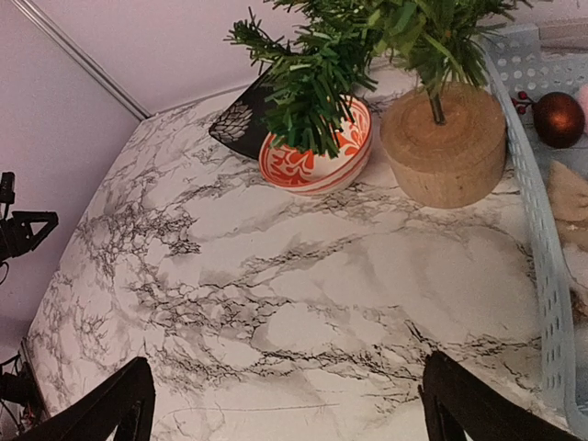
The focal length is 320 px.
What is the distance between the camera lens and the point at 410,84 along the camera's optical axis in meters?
0.340

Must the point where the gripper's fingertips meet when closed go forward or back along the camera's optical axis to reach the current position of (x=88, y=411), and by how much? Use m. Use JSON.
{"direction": "back", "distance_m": 0.036}

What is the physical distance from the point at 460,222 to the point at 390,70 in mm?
245

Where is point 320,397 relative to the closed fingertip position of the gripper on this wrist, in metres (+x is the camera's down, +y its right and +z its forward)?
(0.085, 0.025, 0.122)

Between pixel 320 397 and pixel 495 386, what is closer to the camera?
pixel 495 386

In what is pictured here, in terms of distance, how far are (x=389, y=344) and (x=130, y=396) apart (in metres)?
0.187

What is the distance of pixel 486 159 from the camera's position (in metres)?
0.199

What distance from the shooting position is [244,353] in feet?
0.885

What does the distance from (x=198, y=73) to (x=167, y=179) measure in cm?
26.4

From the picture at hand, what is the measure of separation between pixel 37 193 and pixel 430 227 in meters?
0.856

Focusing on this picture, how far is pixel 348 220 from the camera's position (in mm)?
289

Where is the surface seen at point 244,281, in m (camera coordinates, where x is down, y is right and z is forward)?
(0.064, -0.042, 0.316)

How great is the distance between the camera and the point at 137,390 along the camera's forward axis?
0.081 metres

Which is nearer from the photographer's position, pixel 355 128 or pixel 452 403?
pixel 452 403

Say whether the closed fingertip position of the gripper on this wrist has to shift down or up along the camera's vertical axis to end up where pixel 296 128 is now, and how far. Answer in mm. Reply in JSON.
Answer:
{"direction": "up", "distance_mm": 86}

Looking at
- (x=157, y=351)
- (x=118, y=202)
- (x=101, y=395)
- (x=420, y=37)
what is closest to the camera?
(x=101, y=395)

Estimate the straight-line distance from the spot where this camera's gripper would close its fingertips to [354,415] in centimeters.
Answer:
14.5

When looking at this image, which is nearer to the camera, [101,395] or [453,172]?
[101,395]

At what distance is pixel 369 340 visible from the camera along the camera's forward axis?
222 mm

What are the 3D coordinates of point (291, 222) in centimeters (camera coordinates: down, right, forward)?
(0.5, 0.6, 32.4)

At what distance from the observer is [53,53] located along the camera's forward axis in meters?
0.619

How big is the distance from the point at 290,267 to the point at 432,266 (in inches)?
5.08

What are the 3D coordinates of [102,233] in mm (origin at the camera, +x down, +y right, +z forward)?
(32, -376, 574)

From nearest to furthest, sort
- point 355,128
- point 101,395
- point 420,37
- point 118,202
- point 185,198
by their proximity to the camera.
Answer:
point 101,395 → point 420,37 → point 355,128 → point 185,198 → point 118,202

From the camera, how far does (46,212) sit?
415mm

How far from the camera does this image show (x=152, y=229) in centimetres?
46.6

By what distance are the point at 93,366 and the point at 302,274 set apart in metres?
0.361
